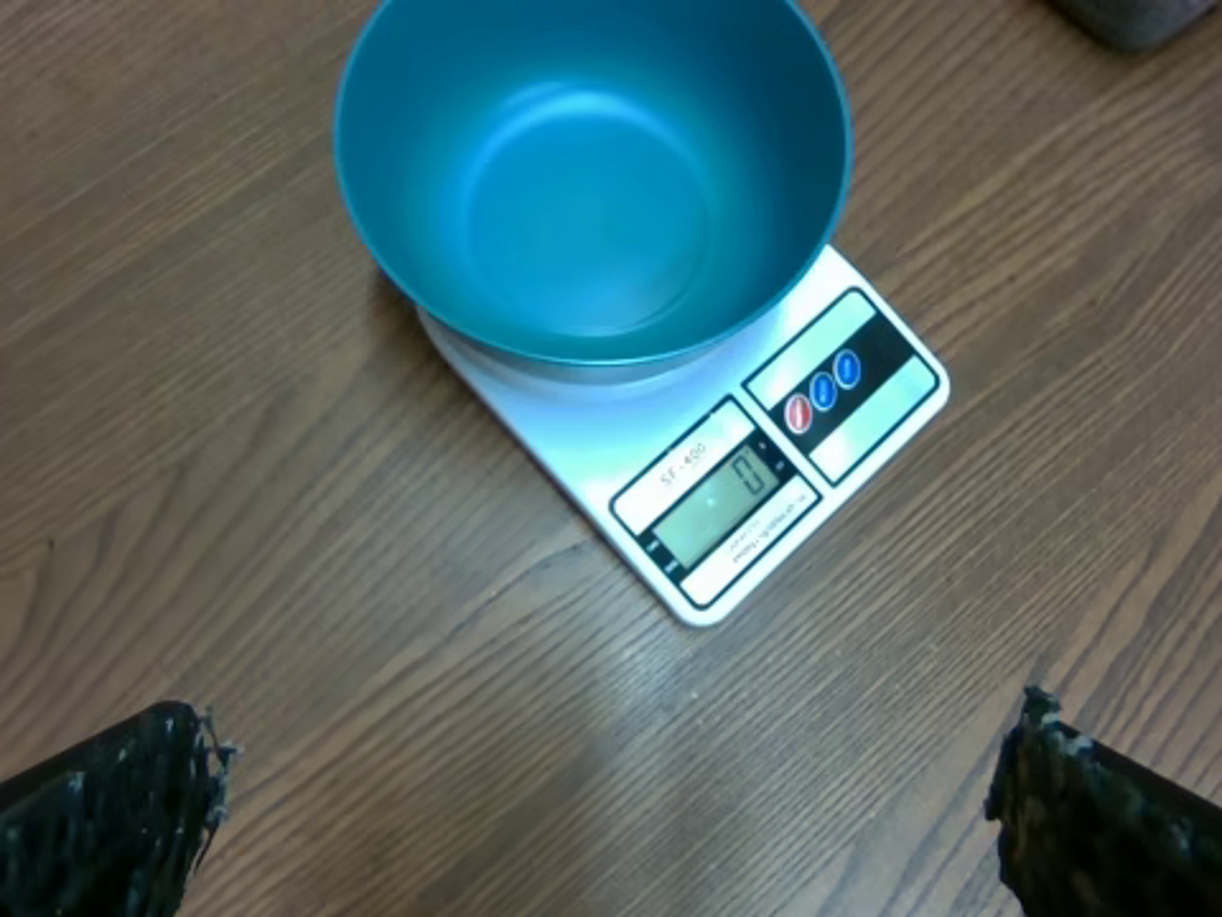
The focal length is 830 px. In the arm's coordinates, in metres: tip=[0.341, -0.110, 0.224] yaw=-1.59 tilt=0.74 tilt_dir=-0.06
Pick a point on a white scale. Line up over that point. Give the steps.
White scale: at (709, 457)
Spot straight below the gripper: (588, 715)
Error right in the image ≈ 0.045 m
Error up in the image ≈ 0.097 m
Image right, in the arm's axes = (cos(yaw), sin(yaw)) = (cos(-1.59), sin(-1.59)) = (-0.019, -1.000)
Image up, in the arm's axes = (-sin(yaw), cos(yaw)) = (1.000, -0.019)
Move = error right × image right + error up × image up = 0.045 × (-0.019, -1.000) + 0.097 × (1.000, -0.019) = (0.096, -0.047) m
Target = tip + move = (0.341, -0.110) + (0.096, -0.047) = (0.437, -0.157) m
Length of the move = √(0.096² + (-0.047)²) = 0.107 m
Already lined up (within 0.02 m)? 0.107 ≥ 0.02, so no
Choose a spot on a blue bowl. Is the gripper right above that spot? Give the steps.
Blue bowl: at (596, 143)
Spot straight below the gripper: (588, 715)
Error right in the image ≈ 0.000 m
Error up in the image ≈ 0.220 m
Image right, in the arm's axes = (cos(yaw), sin(yaw)) = (cos(-1.59), sin(-1.59)) = (-0.019, -1.000)
Image up, in the arm's axes = (-sin(yaw), cos(yaw)) = (1.000, -0.019)
Move = error right × image right + error up × image up = 0.000 × (-0.019, -1.000) + 0.220 × (1.000, -0.019) = (0.220, -0.004) m
Target = tip + move = (0.341, -0.110) + (0.220, -0.004) = (0.561, -0.114) m
Length of the move = √(0.220² + (-0.004)²) = 0.220 m
Lined up (within 0.02 m)? 0.220 ≥ 0.02, so no
